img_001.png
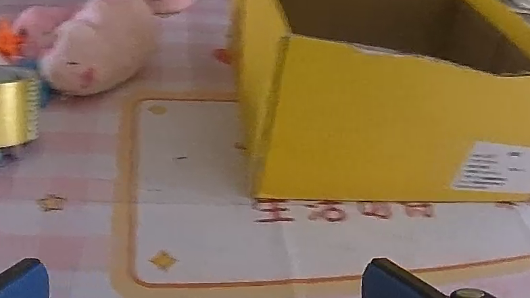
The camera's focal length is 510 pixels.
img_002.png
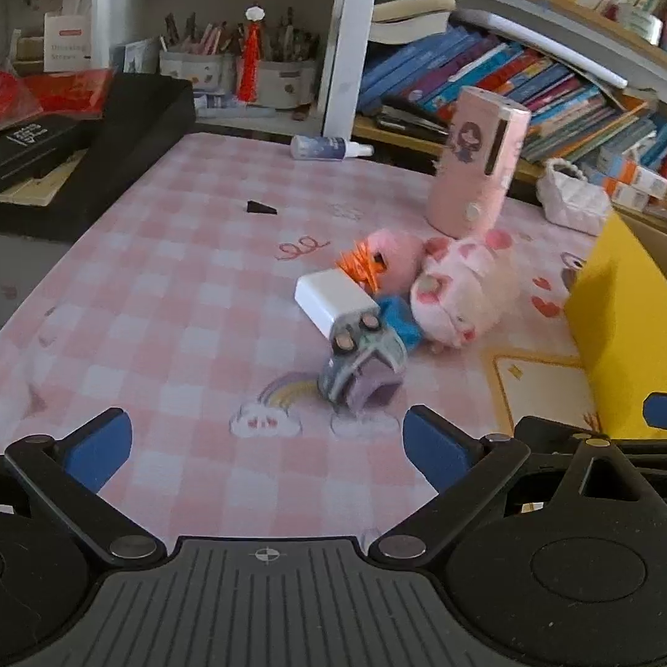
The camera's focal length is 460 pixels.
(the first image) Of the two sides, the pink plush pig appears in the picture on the left.
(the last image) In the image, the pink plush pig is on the right.
